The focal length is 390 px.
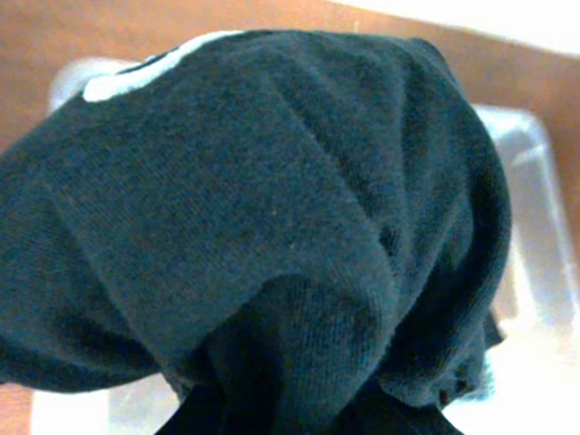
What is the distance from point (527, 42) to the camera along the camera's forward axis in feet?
1.975

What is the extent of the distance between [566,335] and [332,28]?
1.542 feet

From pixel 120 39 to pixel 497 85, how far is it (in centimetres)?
49.4

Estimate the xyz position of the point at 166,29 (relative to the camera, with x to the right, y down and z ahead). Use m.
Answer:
(-0.129, -0.196, 0.407)

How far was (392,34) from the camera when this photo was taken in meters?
0.512

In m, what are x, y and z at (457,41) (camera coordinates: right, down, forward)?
(0.236, -0.248, 0.550)

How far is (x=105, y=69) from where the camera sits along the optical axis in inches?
14.84

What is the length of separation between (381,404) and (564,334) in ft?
1.736

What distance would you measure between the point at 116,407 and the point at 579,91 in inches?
29.93

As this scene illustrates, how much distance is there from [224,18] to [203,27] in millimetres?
27

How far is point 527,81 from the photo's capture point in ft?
1.903

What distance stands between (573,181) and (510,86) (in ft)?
0.543

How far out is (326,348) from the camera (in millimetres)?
65

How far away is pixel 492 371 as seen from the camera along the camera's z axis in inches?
16.88

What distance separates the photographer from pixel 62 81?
1.182 ft

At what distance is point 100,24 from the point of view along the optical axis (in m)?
0.386

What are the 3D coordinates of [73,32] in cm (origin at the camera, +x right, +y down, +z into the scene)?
(-20.8, -17.8, 37.5)

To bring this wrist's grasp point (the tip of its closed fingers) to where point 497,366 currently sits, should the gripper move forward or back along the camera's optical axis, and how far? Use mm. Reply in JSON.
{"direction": "forward", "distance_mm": 338}

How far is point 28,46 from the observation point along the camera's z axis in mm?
358

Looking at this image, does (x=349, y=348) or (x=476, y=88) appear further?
(x=476, y=88)

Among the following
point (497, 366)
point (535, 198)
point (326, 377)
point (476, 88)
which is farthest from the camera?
point (476, 88)

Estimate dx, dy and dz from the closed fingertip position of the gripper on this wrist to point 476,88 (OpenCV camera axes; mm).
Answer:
(259, -212, 445)

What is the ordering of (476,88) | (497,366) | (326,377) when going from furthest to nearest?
(476,88), (497,366), (326,377)

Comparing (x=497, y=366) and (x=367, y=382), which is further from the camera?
(x=497, y=366)

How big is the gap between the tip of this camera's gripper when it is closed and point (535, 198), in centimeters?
35.8
